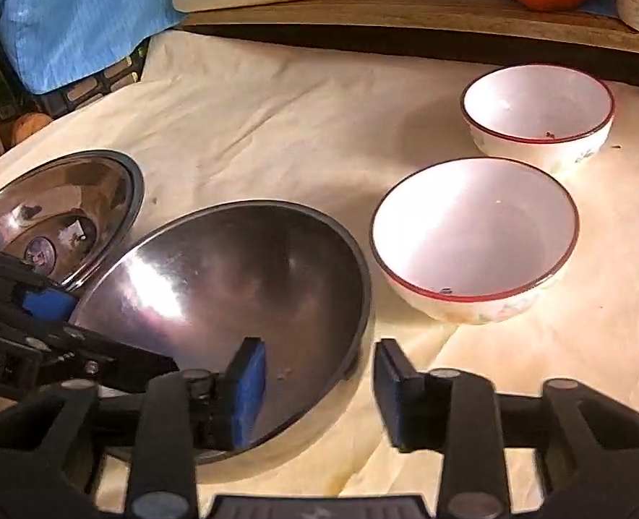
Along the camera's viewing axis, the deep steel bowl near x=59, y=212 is 35cm out.
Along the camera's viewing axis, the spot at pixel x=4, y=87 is 43cm out.
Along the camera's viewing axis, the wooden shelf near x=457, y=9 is 32cm out.
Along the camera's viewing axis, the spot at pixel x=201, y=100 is 46cm out.
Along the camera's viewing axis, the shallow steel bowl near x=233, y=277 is 21cm out.
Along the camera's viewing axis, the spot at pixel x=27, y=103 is 44cm out.
